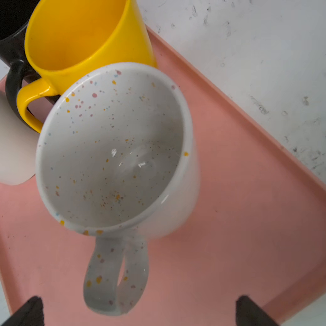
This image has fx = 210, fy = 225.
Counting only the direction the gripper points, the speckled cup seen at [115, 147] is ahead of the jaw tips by 11.7cm.
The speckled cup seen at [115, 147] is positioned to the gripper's left.
